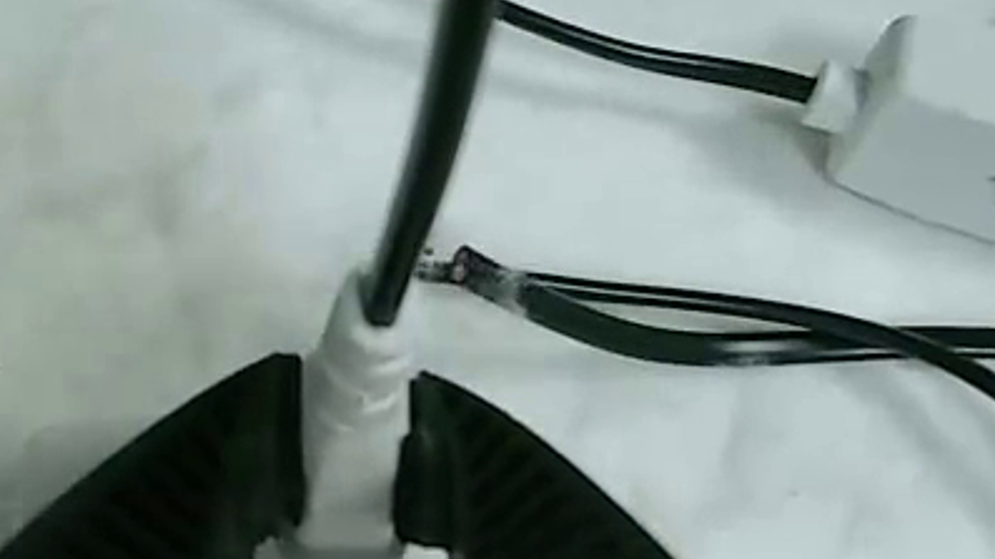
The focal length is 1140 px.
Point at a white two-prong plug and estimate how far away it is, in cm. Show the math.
Position in the image: (357, 364)
Opposite edges: (301, 420), (406, 429)
Size in pixels = √((406 - 301)² + (429 - 420)²) = 105 px
True size ≈ 1.2 cm
Distance = focal length × true size / size in pixels = 1140 × 1.2 / 105 = 13.0 cm
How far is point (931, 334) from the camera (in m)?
0.183
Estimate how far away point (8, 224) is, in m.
0.195
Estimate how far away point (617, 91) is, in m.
0.213
